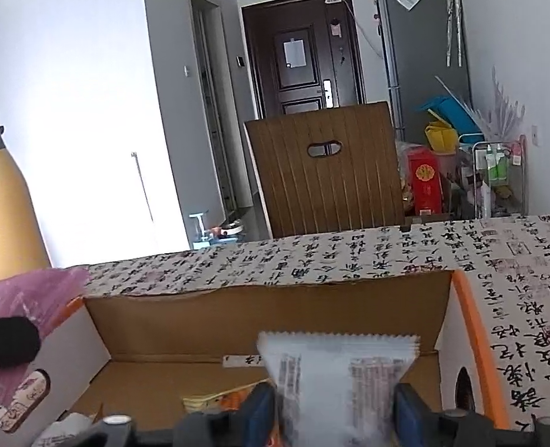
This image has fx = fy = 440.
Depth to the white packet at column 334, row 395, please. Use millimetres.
It's roughly 114mm from the lens.
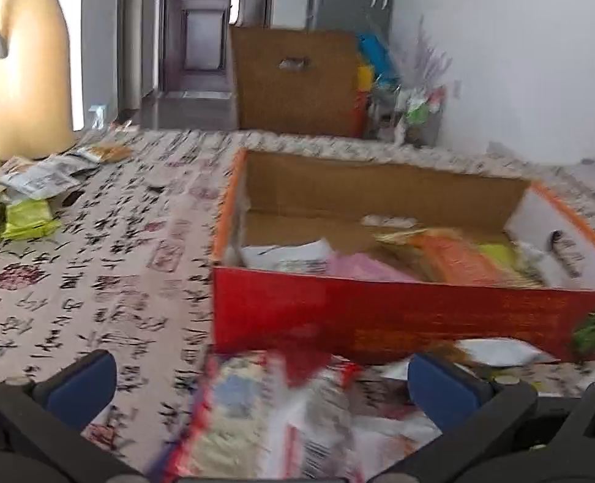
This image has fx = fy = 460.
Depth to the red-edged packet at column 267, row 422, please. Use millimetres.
It's roughly 182mm from the lens.
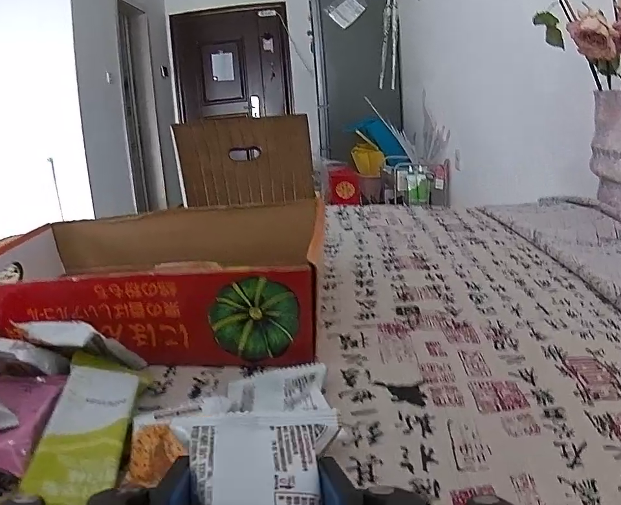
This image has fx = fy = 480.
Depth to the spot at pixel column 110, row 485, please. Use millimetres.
It's roughly 176mm from the lens.
